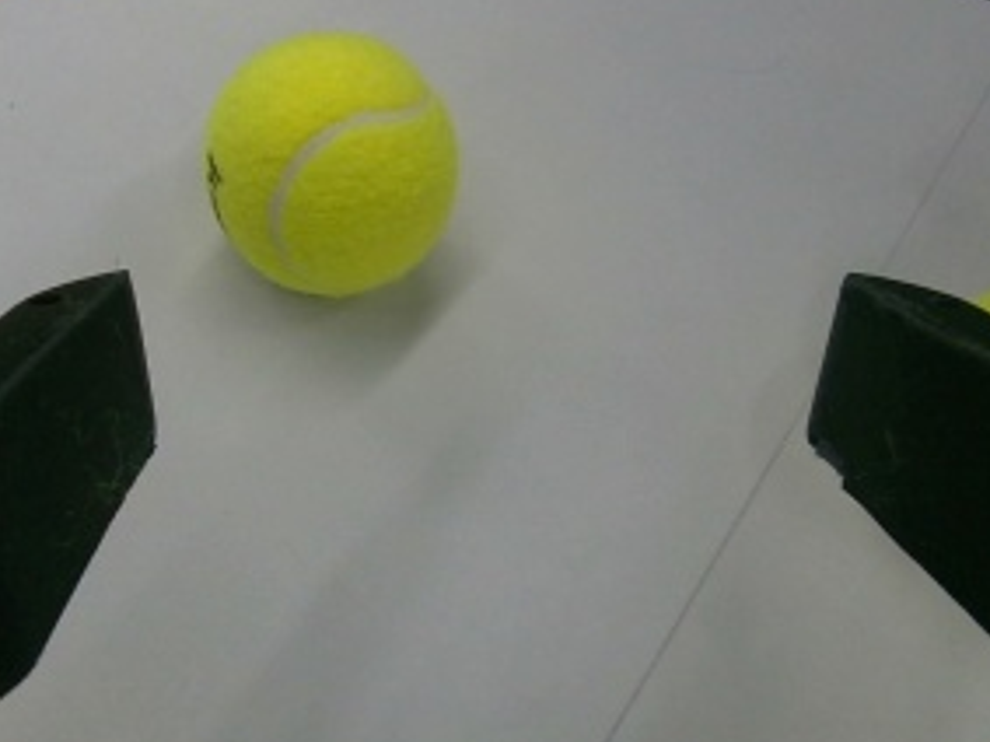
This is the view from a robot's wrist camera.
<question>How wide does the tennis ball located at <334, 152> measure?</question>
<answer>roughly 6.0 cm</answer>
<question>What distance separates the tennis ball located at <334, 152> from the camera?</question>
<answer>I'd estimate 17.0 cm.</answer>
